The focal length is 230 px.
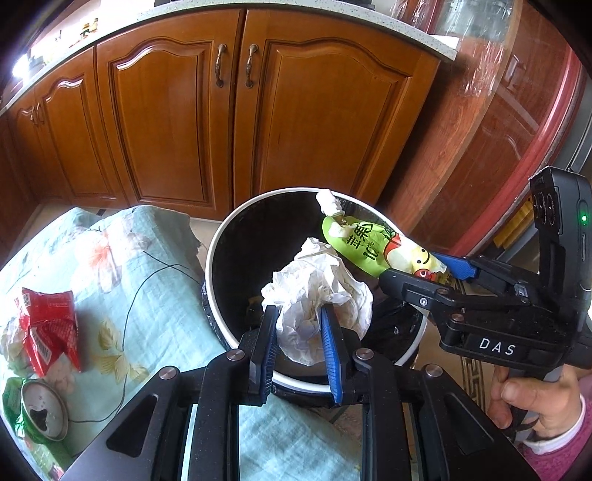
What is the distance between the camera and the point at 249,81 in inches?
15.94

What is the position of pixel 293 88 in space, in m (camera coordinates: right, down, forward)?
(-0.013, -0.375, 0.428)

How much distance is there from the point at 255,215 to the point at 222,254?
0.197 ft

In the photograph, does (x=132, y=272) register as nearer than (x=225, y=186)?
Yes

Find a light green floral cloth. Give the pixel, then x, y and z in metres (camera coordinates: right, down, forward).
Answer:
[148,281], at (-0.134, 0.024, 0.175)

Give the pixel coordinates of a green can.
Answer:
(41, 411)

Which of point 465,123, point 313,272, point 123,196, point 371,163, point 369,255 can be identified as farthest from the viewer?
point 123,196

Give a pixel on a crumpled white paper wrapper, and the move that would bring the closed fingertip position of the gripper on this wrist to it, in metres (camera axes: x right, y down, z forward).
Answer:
(318, 292), offset (0.010, -0.015, -0.011)

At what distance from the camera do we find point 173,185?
653 mm

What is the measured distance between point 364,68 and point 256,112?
0.905ft

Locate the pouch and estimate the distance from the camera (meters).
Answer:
(374, 246), 0.167 meters

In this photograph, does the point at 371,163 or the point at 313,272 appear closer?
the point at 313,272

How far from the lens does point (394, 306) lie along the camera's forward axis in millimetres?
194

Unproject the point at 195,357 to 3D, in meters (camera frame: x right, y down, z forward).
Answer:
(-0.077, 0.076, 0.146)

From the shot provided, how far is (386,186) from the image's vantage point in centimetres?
78.4

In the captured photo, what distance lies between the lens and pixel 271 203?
9.39 inches

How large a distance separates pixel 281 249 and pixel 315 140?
38.6 cm

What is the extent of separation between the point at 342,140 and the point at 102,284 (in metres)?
0.58

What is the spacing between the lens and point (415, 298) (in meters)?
0.13

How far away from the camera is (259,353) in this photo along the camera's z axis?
0.255 feet

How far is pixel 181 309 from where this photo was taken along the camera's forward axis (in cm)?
16.9

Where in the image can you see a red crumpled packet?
(48, 326)
